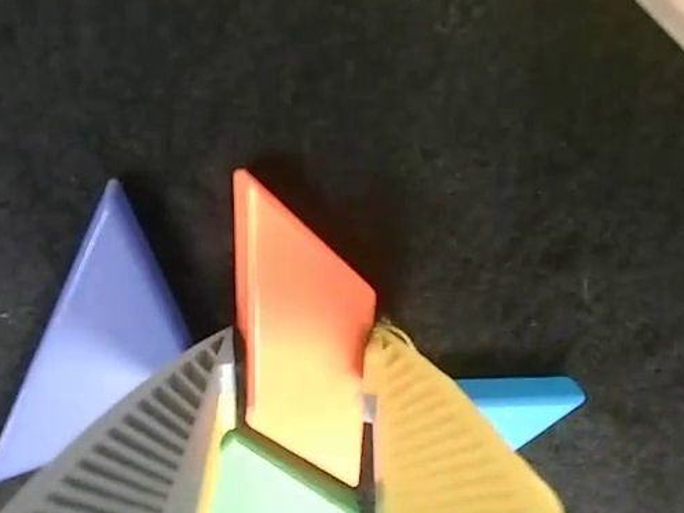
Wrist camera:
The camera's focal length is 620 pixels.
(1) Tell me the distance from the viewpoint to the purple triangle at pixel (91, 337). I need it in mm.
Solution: 109 mm
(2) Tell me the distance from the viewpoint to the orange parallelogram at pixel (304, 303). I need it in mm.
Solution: 111 mm
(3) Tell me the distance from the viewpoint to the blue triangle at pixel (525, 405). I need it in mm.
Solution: 127 mm
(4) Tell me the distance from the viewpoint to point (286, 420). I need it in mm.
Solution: 121 mm
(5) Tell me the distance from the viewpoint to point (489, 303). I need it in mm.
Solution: 122 mm
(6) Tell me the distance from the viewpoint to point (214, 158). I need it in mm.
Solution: 102 mm
